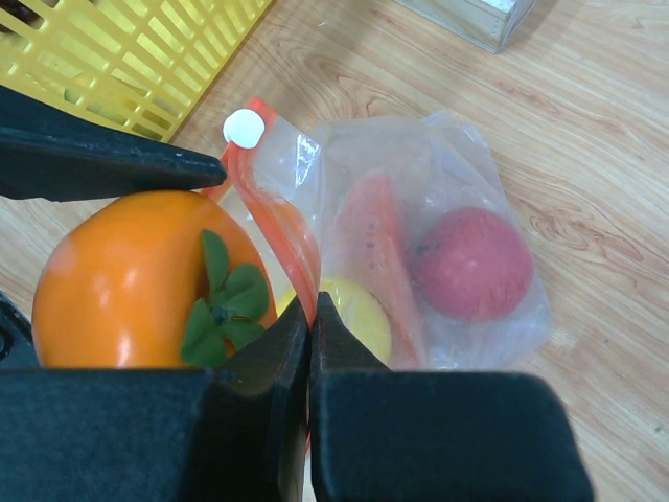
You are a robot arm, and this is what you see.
the bag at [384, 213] sideways correction (mm; count right as positive):
50
axial distance tip to the bag (mm):
161
